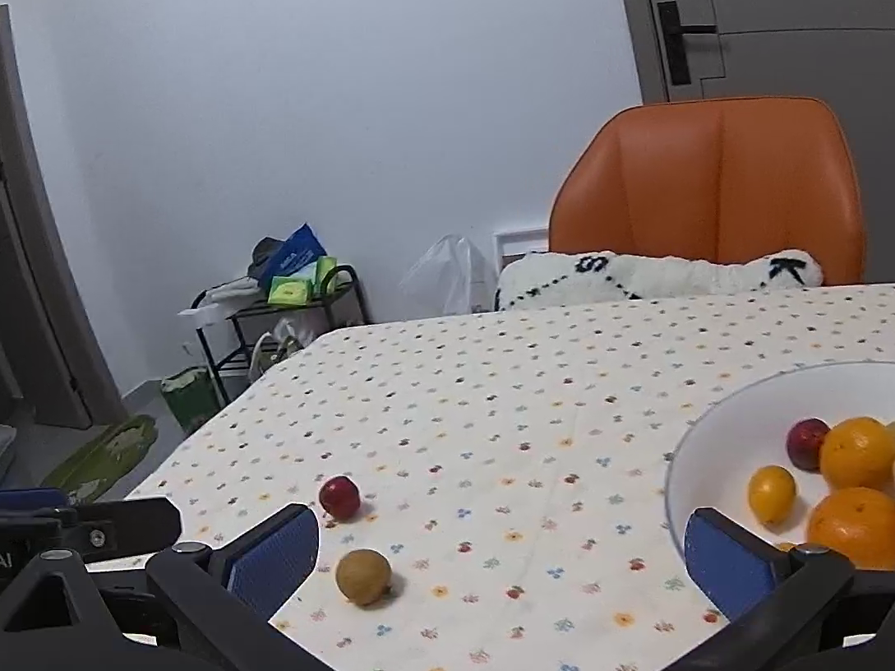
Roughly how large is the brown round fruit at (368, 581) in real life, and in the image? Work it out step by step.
Real size: about 2.8 cm
Edges: (346, 554), (383, 600)
Size in pixels = sqrt((383 - 346)^2 + (600 - 554)^2) = 59 px
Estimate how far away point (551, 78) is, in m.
1.574
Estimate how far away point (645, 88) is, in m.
1.510
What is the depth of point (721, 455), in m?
0.278
